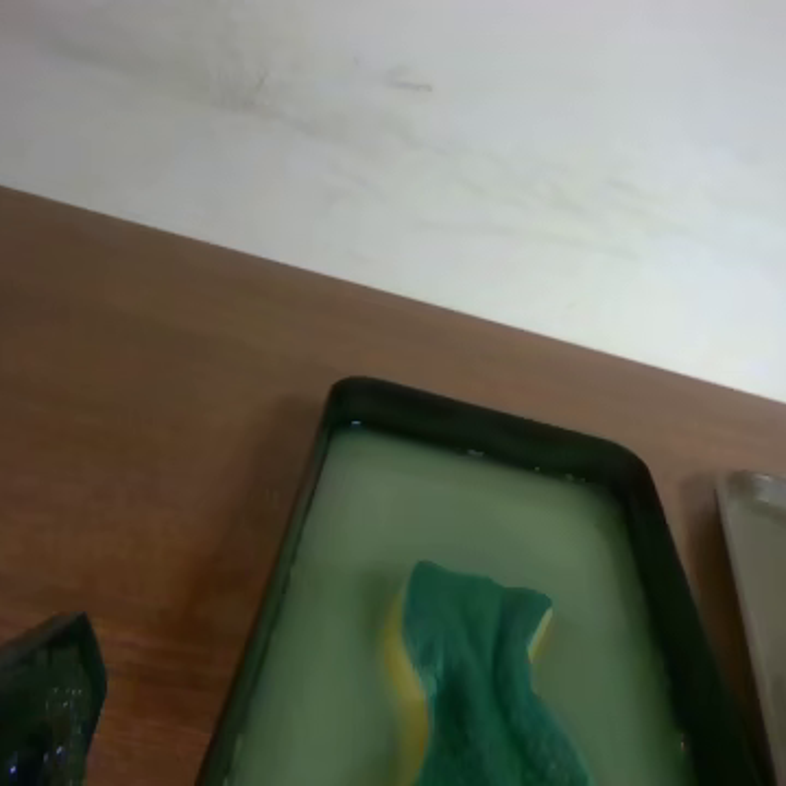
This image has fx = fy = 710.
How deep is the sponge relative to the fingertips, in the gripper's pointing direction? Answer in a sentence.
Only counting the approach direction, the sponge is forward of the fingertip plane by 3.8 inches.
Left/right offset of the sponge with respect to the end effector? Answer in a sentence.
I need to move sideways to line up with the sponge, and the move is 0.4 inches to the right.
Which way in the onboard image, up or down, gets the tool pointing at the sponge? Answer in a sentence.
In this camera frame, the fingers aim at the sponge once they move down.
